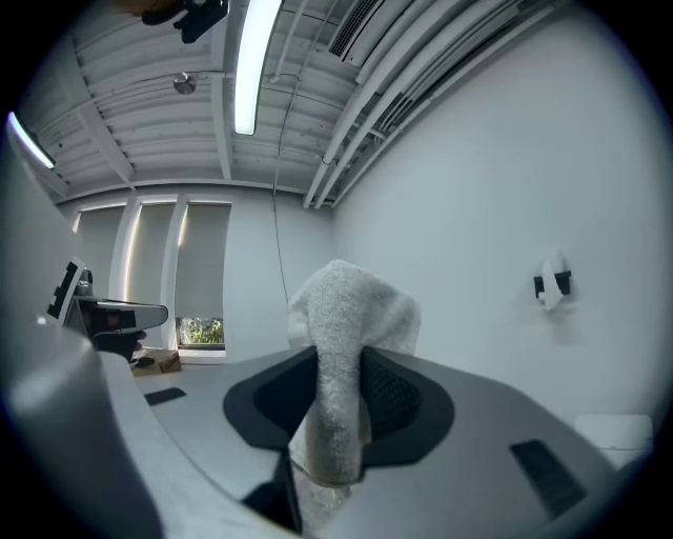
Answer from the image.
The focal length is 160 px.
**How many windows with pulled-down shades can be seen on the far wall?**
Three

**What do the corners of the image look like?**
Dark, almost black

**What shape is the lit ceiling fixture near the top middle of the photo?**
It is a long, narrow strip that looks slightly curved through the lens.

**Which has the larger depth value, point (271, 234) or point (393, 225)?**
point (271, 234)

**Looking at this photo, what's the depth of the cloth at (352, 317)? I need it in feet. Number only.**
0.3

